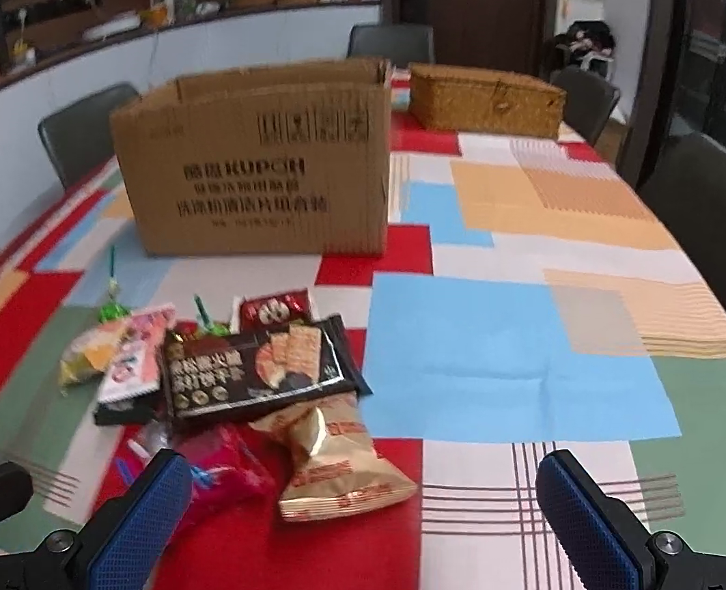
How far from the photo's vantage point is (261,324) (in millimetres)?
293

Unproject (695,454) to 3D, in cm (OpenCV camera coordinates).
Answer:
(22.5, 10.2, 20.2)

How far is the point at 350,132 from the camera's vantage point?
0.292m

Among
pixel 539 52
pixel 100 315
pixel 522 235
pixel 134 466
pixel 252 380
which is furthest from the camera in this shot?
pixel 539 52

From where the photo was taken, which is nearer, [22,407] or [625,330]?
[22,407]

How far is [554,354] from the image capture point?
10.93 inches

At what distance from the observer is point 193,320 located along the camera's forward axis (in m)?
0.311

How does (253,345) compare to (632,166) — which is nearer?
(253,345)

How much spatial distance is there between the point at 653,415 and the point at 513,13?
2.619 m

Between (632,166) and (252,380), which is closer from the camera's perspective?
(252,380)

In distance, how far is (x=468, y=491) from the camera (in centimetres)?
20.2

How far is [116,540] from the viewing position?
0.063m

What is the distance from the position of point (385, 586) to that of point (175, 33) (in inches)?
82.73

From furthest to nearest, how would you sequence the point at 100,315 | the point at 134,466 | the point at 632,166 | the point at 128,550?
the point at 632,166 > the point at 100,315 > the point at 134,466 > the point at 128,550

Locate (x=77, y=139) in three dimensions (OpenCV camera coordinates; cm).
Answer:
(-69.6, -39.6, 81.0)

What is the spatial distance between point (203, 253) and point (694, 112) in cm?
193.1

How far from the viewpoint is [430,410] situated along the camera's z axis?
24.5 cm

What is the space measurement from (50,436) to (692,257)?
75.7 cm

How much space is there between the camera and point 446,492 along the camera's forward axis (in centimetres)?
20.2

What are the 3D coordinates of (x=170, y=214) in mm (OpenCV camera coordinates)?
(-172, -74, 347)

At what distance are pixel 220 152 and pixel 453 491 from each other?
0.289 meters

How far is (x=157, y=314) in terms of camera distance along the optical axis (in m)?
0.300

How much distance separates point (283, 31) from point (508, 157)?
5.890 ft
